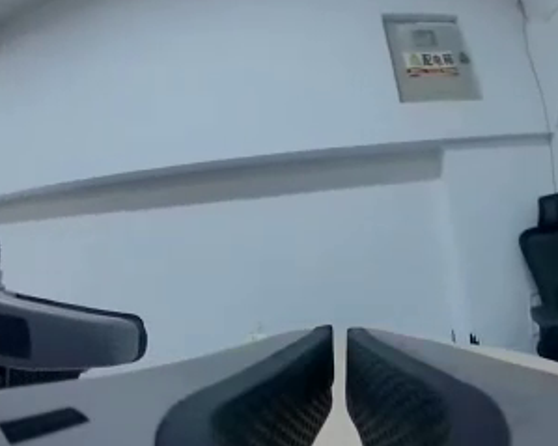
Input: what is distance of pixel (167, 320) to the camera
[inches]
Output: 57.0
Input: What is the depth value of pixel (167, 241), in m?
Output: 1.467
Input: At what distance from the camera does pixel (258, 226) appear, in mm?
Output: 1393
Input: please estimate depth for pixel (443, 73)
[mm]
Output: 1166
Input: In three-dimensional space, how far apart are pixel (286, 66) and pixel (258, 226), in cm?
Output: 80.6
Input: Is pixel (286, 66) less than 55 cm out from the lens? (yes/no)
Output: No
